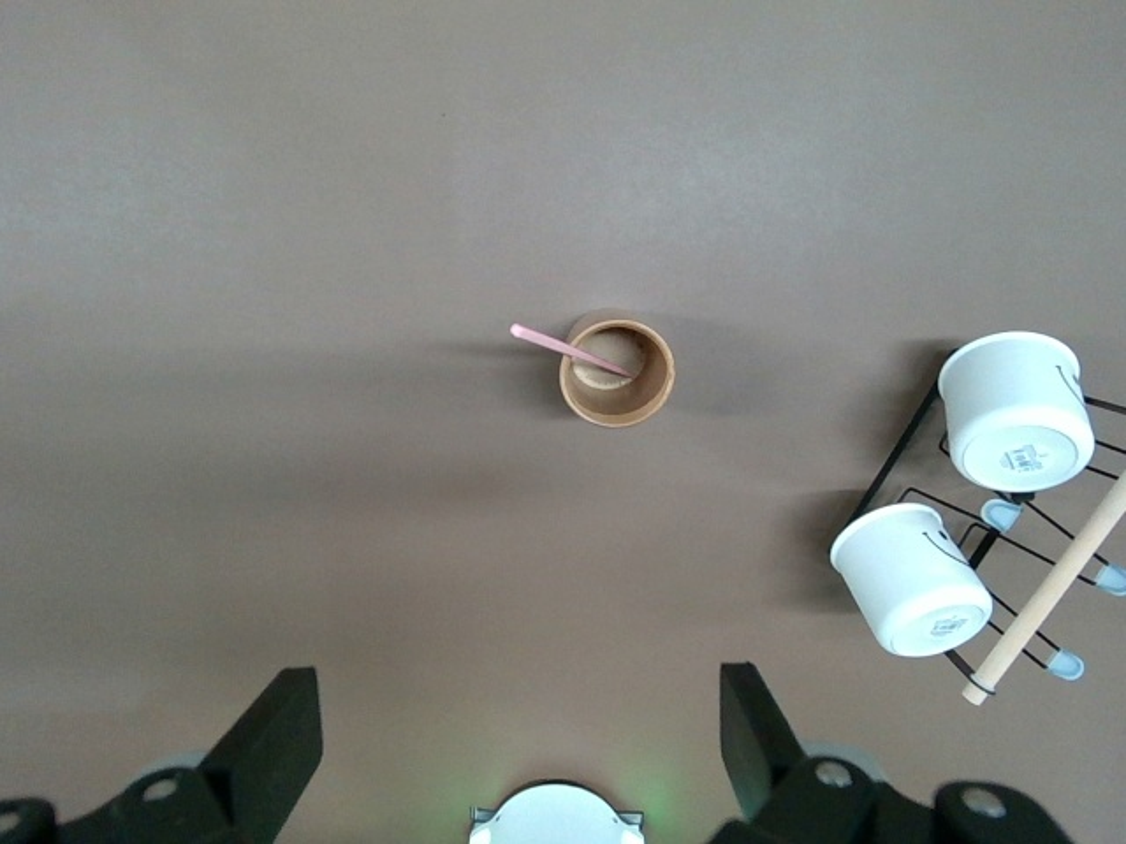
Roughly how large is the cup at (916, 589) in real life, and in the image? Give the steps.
True size ~ 11.6 cm
Opposite edges: (871, 513), (951, 647)
Apparent size = sqrt((951 - 871)**2 + (647 - 513)**2) = 156 px
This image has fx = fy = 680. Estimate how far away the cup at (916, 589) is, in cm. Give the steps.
Depth = focal length * true size / apparent size = 680 * 11.6 / 156 = 50.6 cm
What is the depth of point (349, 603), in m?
0.681
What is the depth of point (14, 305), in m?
0.612
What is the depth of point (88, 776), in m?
0.740
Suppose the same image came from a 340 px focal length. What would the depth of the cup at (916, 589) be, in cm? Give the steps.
Depth = focal length * true size / apparent size = 340 * 11.6 / 156 = 25.3 cm
